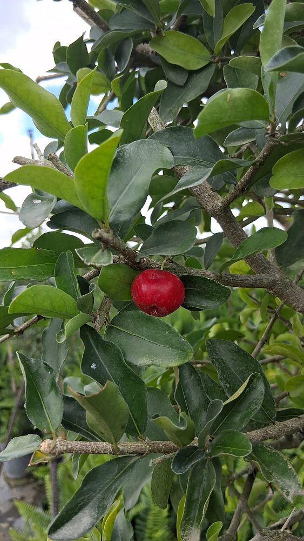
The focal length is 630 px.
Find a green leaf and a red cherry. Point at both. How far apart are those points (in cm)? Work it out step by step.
Green leaf: pixel (115, 372), depth ≈ 28.4 cm
Red cherry: pixel (157, 292), depth ≈ 27.7 cm
Gap across the image ≈ 4.1 cm
Depth gap = 28.4 - 27.7 = 0.7 cm
Distance = sqrt(gap across the image^2 + depth gap^2) = sqrt(4.1^2 + 0.7^2) = 4.2 cm
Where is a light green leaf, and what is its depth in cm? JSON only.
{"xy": [95, 177], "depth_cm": 23.2}
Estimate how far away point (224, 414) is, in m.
0.299
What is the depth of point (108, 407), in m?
0.260
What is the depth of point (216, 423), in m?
0.302
